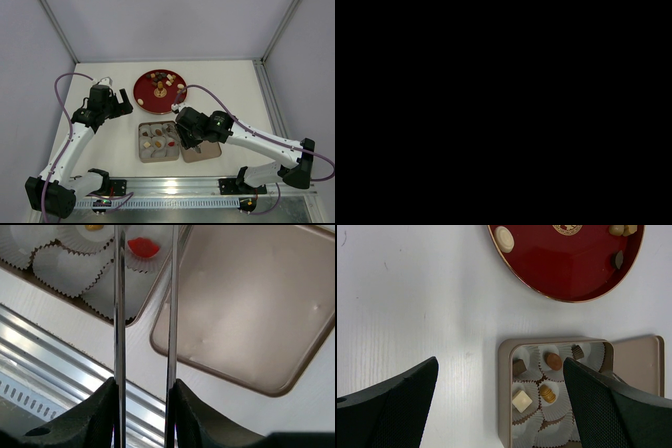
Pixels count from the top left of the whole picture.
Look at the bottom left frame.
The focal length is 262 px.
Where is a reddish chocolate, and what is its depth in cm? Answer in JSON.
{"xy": [143, 247], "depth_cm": 27.4}
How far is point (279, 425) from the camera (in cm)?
34.4
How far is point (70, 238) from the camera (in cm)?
27.0
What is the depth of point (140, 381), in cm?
34.5
